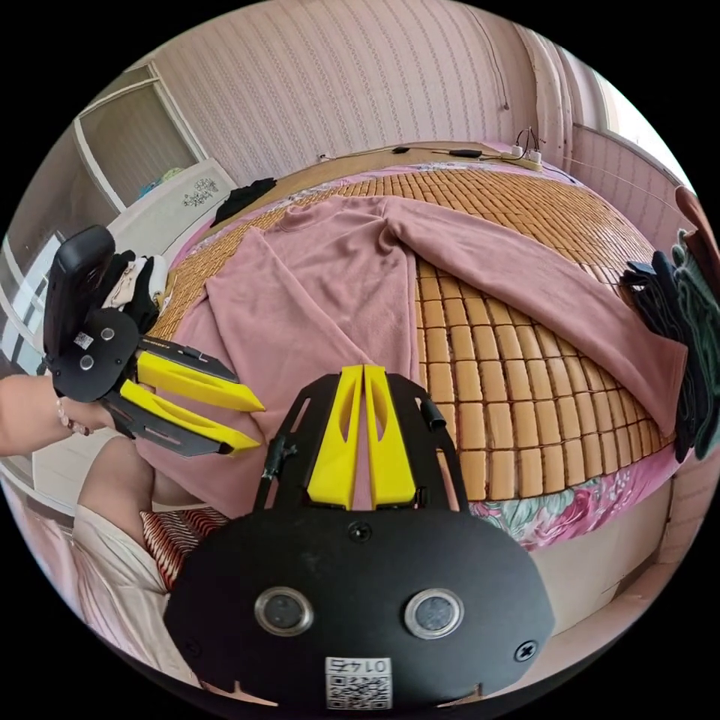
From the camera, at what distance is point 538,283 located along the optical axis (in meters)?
0.20

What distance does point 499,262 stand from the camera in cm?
22.4

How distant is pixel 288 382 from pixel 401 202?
1.335 ft

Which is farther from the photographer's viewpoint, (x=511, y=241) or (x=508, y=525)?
(x=511, y=241)

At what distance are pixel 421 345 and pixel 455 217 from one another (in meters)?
0.28

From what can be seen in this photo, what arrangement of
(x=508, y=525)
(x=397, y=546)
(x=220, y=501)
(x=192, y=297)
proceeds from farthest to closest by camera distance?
(x=192, y=297) → (x=220, y=501) → (x=508, y=525) → (x=397, y=546)

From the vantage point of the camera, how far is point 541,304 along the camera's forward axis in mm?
180

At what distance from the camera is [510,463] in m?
0.14

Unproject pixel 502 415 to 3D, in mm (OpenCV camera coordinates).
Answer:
(126, 41, 161)

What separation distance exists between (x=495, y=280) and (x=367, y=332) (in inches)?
6.60

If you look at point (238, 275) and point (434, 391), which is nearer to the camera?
point (434, 391)

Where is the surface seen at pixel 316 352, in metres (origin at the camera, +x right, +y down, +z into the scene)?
(-0.049, -0.018, 0.227)

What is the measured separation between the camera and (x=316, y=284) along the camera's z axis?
288 millimetres

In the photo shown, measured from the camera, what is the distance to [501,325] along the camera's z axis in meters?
0.20

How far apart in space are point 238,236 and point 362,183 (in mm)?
498

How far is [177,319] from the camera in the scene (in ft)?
1.44

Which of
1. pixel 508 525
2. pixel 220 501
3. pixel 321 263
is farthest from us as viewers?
pixel 321 263

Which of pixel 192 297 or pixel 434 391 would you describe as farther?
pixel 192 297

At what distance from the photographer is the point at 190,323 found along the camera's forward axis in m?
0.37

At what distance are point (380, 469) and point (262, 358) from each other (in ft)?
0.76

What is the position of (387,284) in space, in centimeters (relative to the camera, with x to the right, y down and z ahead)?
(3.0, -9.9, 23.6)

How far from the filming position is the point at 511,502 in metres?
0.13

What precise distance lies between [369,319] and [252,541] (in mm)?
209
